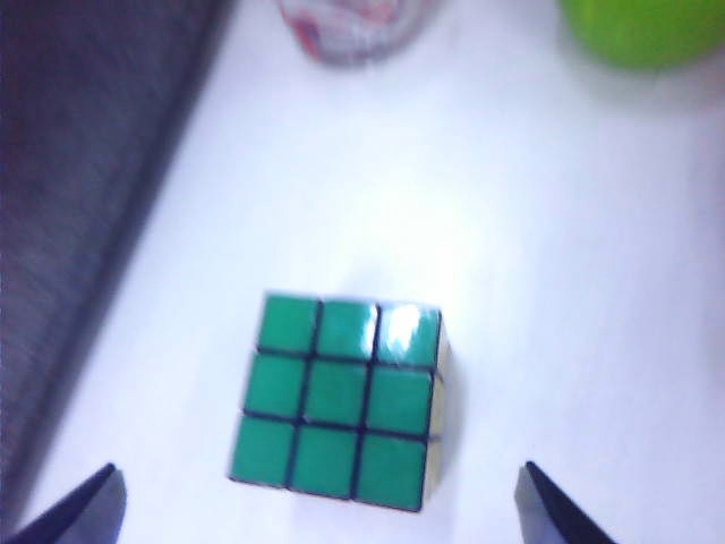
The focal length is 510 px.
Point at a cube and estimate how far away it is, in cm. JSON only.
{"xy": [343, 410], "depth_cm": 15.0}
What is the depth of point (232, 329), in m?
0.23
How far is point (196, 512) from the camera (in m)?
0.20
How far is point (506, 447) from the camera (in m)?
0.19
